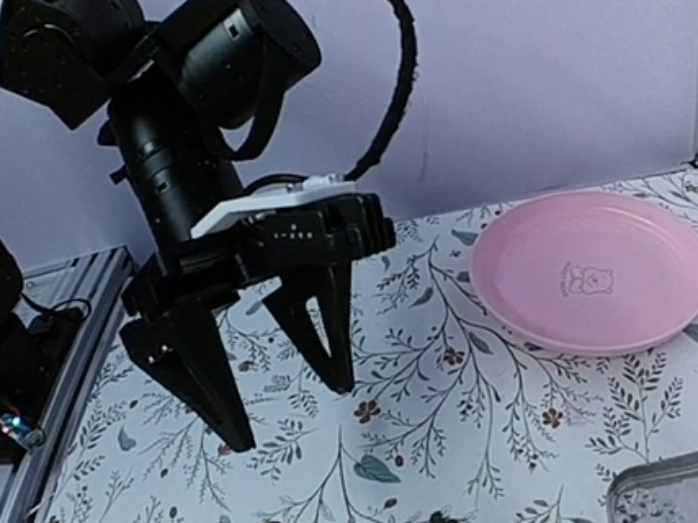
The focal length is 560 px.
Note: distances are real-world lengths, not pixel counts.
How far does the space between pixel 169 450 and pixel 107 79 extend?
0.266m

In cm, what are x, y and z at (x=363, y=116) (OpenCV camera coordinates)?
(1.5, -15.0, 56.4)

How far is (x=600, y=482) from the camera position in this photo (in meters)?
0.289

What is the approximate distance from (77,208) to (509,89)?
521mm

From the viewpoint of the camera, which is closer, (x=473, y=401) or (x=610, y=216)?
(x=473, y=401)

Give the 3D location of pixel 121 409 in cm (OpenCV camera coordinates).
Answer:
(-19.0, 12.3, 42.9)

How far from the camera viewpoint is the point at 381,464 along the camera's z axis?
33.9cm

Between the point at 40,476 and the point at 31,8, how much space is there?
1.143 feet

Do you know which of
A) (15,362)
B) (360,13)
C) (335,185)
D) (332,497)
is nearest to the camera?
(335,185)

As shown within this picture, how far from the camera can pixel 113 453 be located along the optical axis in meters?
0.391

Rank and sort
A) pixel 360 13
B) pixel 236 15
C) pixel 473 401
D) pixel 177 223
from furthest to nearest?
1. pixel 360 13
2. pixel 473 401
3. pixel 177 223
4. pixel 236 15

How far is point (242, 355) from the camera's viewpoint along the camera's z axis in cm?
45.1

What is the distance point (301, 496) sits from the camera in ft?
1.089

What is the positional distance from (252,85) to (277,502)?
0.250 meters

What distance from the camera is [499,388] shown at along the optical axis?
366 mm

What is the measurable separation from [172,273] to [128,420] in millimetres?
233

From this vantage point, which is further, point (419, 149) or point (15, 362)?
point (419, 149)

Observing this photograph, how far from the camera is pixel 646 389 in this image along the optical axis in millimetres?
330

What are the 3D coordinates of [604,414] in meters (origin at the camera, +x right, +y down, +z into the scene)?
(0.165, 0.099, 0.326)

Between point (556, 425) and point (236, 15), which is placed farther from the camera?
point (556, 425)

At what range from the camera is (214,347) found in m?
0.246

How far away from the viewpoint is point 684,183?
1.642ft

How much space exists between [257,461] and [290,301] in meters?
0.124
